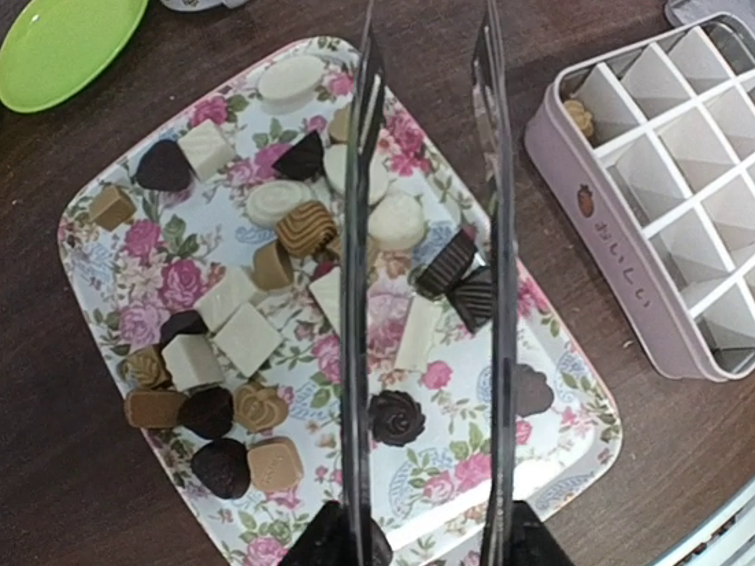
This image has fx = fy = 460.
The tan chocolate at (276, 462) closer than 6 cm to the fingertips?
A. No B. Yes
A

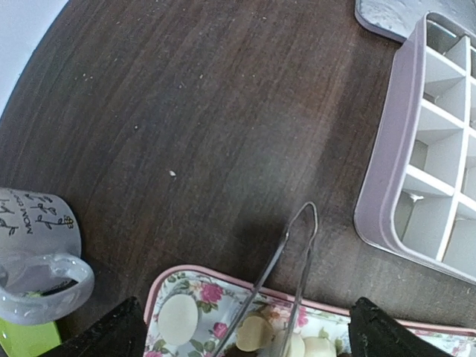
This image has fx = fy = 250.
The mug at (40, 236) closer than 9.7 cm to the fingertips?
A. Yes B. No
B

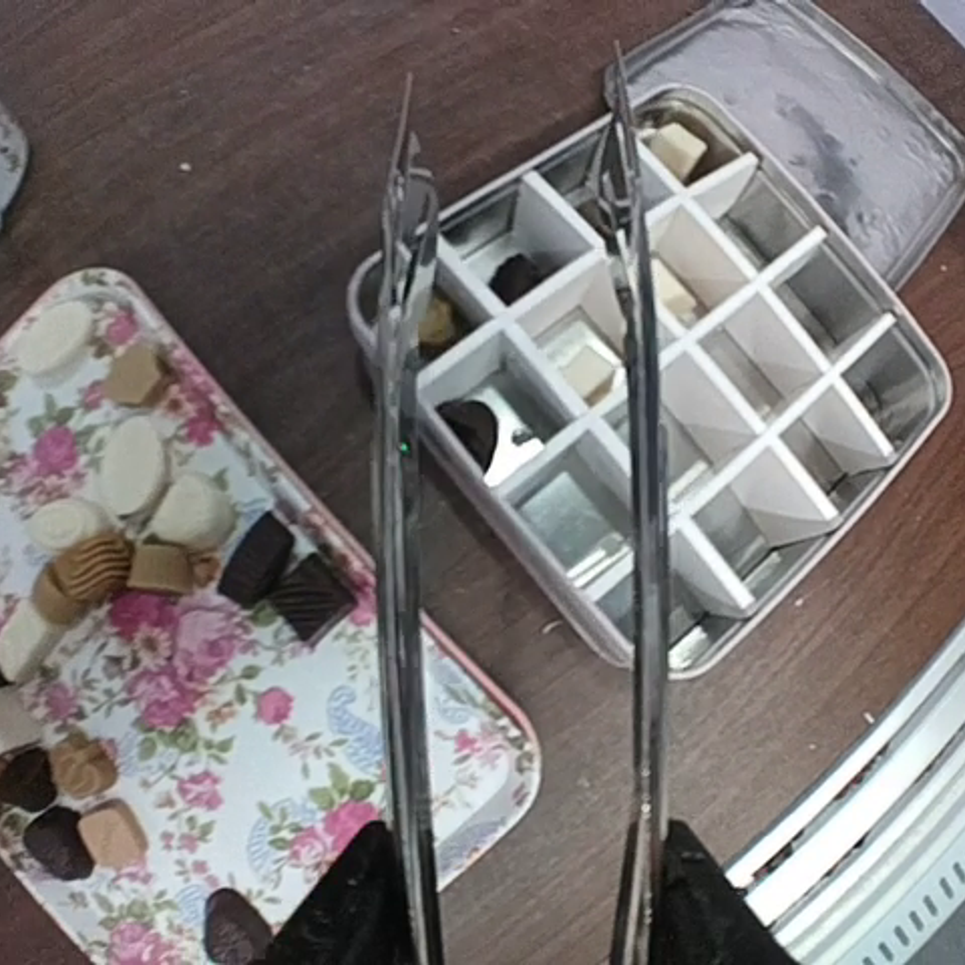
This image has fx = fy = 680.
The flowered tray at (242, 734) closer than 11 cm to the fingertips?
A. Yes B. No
B

